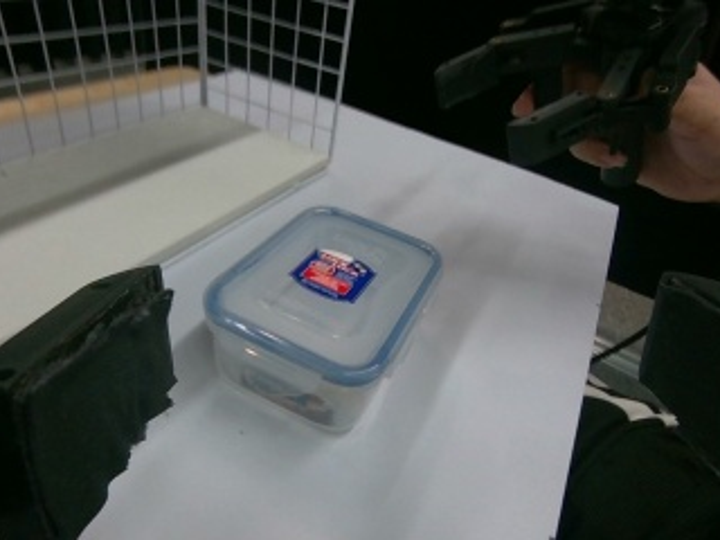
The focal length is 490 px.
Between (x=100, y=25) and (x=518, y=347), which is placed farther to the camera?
(x=100, y=25)

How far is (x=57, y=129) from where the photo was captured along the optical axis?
0.403m

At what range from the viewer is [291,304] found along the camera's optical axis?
0.752ft

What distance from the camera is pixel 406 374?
27.6cm

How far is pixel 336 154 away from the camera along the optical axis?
494mm

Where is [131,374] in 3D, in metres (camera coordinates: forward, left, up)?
(0.078, 0.037, -0.017)

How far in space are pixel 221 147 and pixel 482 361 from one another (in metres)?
0.287

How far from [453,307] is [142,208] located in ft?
0.730

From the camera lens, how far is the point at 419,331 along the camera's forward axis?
1.005 feet

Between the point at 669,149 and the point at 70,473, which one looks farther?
the point at 669,149

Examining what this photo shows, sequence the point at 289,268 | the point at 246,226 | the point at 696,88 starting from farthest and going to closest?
the point at 246,226
the point at 696,88
the point at 289,268

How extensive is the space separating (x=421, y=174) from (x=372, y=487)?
34.2cm

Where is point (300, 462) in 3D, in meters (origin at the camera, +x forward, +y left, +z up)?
(0.221, 0.027, -0.087)

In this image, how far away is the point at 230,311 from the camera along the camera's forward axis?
0.220 meters

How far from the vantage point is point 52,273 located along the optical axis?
270mm

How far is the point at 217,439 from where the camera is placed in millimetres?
223

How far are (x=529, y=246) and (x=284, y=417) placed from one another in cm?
27.0
